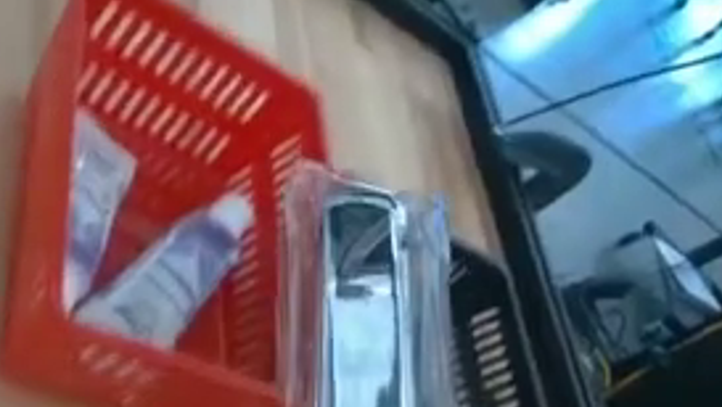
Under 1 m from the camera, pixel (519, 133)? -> Yes.
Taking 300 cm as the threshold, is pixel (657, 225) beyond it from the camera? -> Yes.
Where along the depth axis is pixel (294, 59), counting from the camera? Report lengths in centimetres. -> Looks like 49 cm.
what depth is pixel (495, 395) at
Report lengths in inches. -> I'd estimate 15 in.
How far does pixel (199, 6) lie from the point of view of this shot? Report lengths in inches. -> Estimated at 17 in.
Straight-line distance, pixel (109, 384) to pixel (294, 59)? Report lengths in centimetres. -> Around 28 cm.
